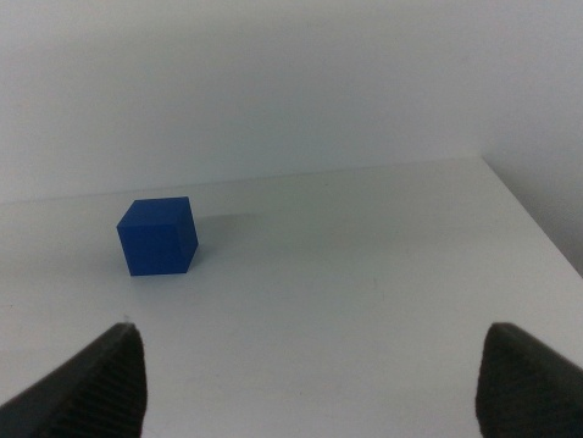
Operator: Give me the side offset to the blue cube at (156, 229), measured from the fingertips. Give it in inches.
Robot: Left by 4.5 in
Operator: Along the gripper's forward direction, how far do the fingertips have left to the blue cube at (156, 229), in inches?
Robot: Approximately 13.0 in
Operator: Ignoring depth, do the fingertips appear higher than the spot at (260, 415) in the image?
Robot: Yes
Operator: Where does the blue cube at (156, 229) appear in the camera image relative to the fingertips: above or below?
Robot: Above
